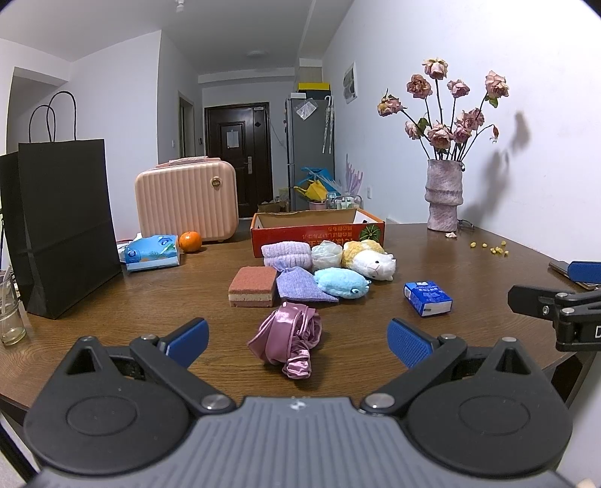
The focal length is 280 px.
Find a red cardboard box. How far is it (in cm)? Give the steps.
Position in the image: (311, 228)
Opposite edges: (251, 235), (384, 228)
Size in pixels = √((384 − 251)² + (235 − 228)²) = 133 px
True size ≈ 32.6 cm
Depth = focal length × true size / size in pixels = 280 × 32.6 / 133 = 68.6 cm
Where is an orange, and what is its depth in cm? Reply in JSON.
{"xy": [191, 241], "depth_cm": 71.2}
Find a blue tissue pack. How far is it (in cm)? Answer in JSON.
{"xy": [428, 300], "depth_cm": 37.3}
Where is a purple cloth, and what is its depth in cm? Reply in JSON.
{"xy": [286, 336], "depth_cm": 26.3}
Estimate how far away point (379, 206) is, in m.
2.015
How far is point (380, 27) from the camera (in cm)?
145.0
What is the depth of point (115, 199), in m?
2.647
